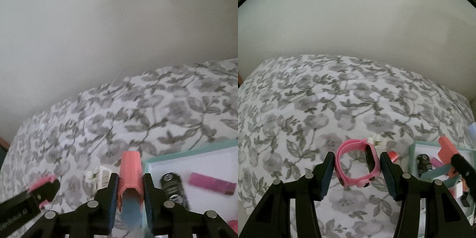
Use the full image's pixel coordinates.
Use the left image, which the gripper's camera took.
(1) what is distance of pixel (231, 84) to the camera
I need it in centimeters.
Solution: 27.0 cm
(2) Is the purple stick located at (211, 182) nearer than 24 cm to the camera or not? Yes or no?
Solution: yes
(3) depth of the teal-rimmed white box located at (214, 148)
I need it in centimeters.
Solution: 18.4 cm
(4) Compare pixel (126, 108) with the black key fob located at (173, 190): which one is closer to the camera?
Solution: the black key fob located at (173, 190)
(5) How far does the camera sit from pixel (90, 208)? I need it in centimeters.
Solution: 6.7 cm
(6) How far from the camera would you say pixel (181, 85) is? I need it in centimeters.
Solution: 34.0 cm
